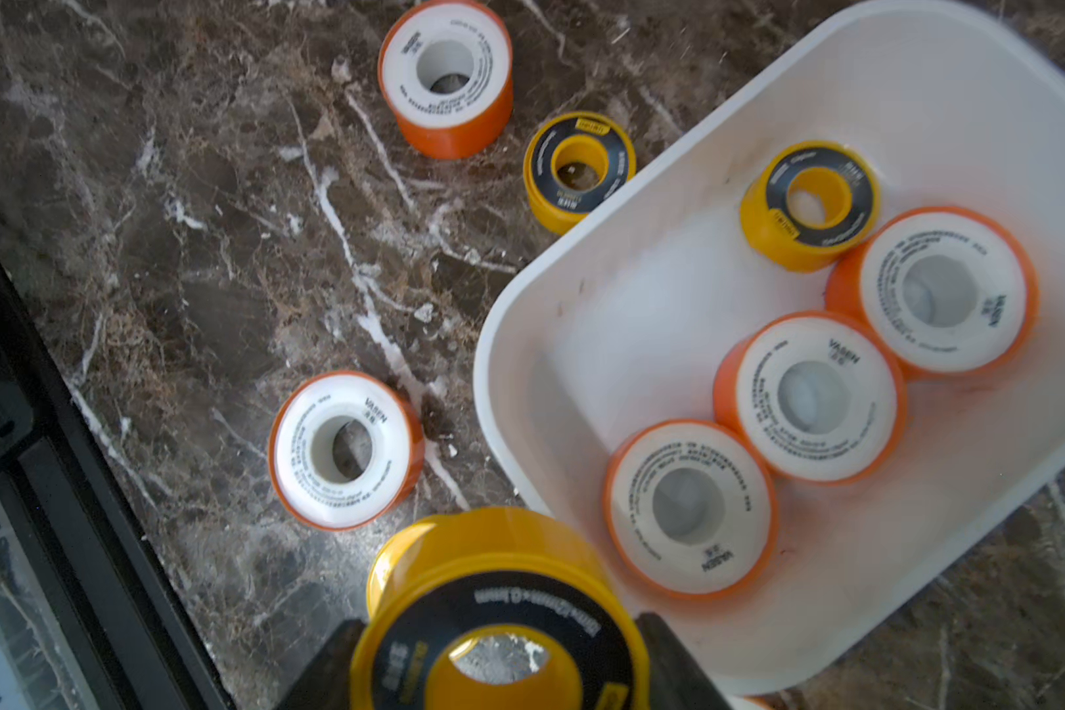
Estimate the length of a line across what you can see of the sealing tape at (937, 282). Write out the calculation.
Physical size ≈ 7.1 cm
Opposite edges: (891, 350), (998, 224)
Size in pixels = √((998 - 891)² + (350 - 224)²) = 165 px
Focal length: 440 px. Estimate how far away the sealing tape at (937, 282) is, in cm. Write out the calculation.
Distance from the camera = focal length · physical size / size in pixels = 440 · 7.1 / 165 = 18.9 cm
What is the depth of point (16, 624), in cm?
23.6
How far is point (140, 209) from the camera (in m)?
0.266
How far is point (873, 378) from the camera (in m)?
0.193
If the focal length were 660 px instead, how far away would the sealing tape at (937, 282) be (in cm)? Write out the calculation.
Distance from the camera = focal length · physical size / size in pixels = 660 · 7.1 / 165 = 28.4 cm
